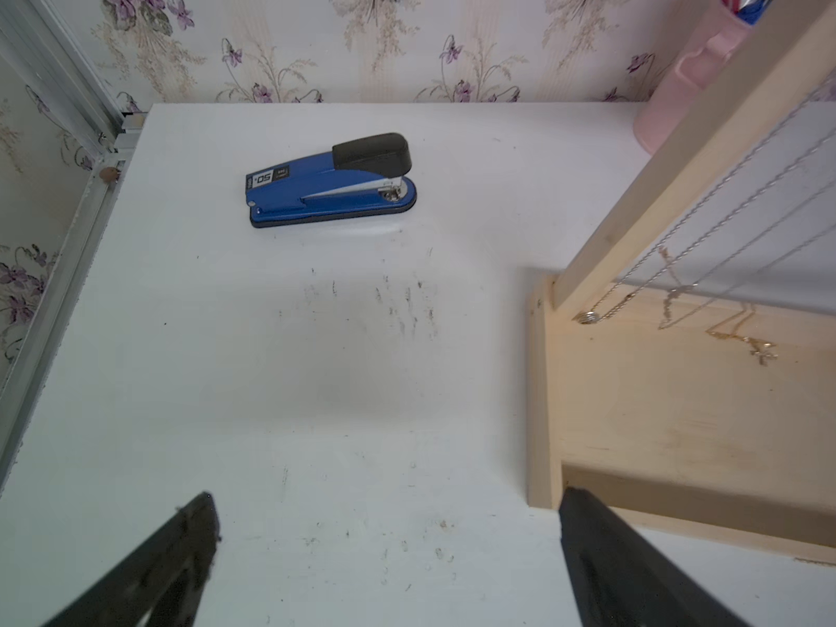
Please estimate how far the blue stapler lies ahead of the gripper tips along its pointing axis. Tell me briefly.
253 mm or so.
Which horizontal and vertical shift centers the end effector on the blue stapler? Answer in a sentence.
Translate 38 mm left and 44 mm up.
